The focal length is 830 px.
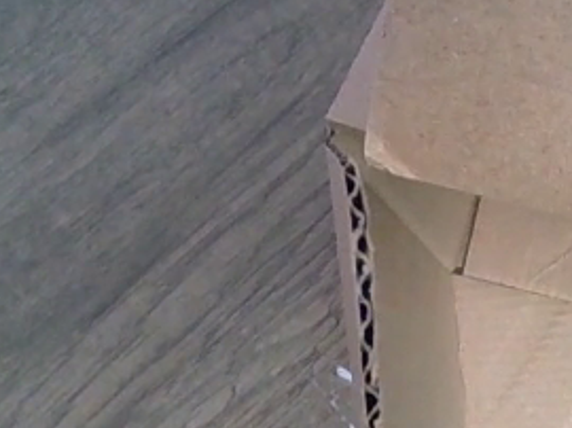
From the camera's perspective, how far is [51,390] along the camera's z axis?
315 mm

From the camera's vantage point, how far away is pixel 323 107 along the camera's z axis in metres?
0.31

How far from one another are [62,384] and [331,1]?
17.4cm

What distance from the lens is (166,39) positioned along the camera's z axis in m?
0.33

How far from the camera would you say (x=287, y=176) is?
12.17 inches

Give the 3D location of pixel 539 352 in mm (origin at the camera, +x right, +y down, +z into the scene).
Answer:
(87, 48, 276)

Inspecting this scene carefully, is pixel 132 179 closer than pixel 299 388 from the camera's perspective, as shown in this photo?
No

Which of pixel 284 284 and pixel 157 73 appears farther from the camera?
pixel 157 73

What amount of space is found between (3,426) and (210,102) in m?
0.14

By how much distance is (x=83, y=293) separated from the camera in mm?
319

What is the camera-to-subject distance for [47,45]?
1.127 ft

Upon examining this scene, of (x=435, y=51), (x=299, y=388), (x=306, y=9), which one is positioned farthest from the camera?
(x=306, y=9)

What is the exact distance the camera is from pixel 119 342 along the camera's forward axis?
12.28 inches

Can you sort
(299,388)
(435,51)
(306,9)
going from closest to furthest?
1. (435,51)
2. (299,388)
3. (306,9)

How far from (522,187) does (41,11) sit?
0.30m

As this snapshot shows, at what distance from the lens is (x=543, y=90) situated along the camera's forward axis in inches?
3.16

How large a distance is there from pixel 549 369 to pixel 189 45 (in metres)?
0.18

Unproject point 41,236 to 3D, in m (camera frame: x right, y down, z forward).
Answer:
(-0.092, 0.009, 0.328)

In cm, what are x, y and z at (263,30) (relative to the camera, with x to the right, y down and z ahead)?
(-0.7, -6.8, 32.3)

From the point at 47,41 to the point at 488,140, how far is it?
0.29 meters

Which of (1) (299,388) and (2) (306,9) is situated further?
(2) (306,9)

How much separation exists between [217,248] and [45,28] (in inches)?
4.51

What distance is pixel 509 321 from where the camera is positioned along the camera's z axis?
0.28 metres
